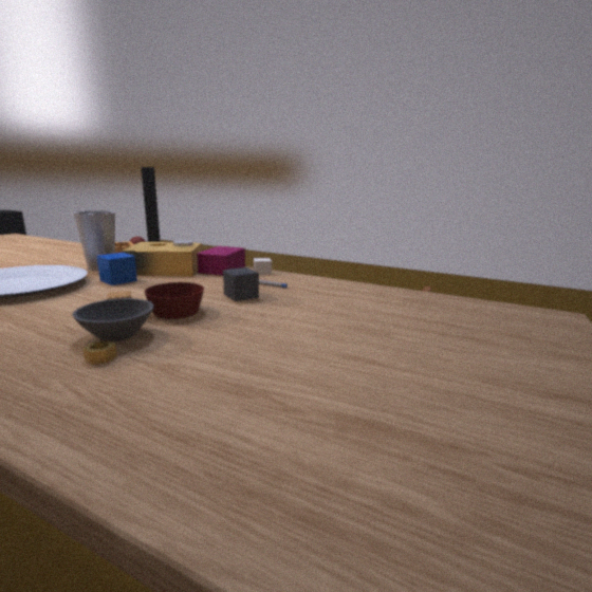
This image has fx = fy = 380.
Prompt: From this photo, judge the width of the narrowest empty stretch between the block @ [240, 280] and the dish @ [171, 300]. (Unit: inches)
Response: 1.9

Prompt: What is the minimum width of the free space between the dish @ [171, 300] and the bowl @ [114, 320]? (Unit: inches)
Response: 0.6

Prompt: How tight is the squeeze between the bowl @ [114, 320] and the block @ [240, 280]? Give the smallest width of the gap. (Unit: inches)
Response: 5.3

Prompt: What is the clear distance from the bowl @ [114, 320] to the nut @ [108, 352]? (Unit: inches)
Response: 0.5

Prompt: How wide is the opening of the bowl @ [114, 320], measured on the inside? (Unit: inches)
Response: 3.0

